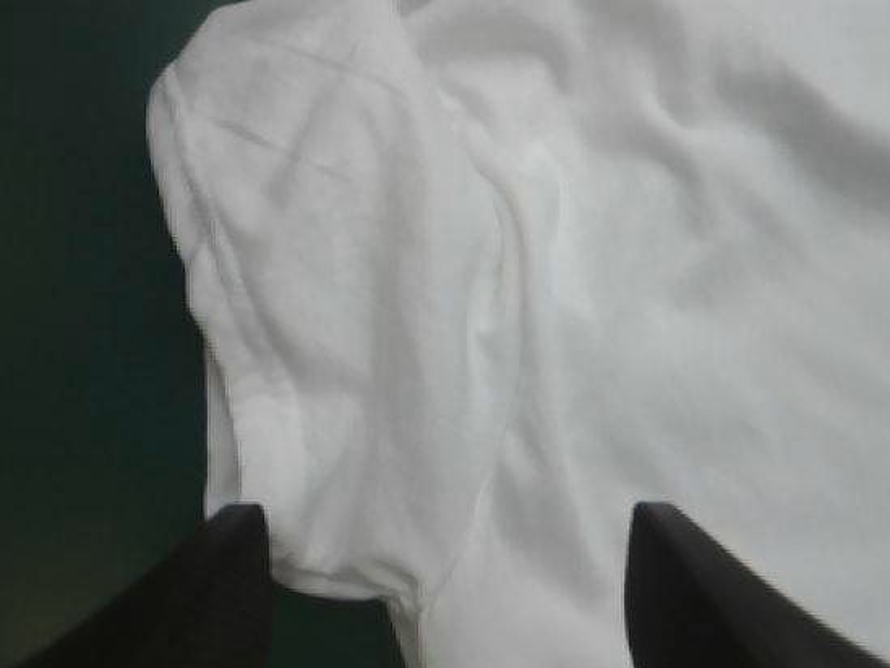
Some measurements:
what's the forward distance to the T-shirt located at (542, 266) from the fingertips along the gripper's pointing direction Looks like 13.3 cm.
How far laterally do the gripper fingers have to travel to be aligned with the sleeve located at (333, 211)? Looks like 3.2 cm to the left.
How far to go forward till I'm level with the sleeve? 11.7 cm forward.
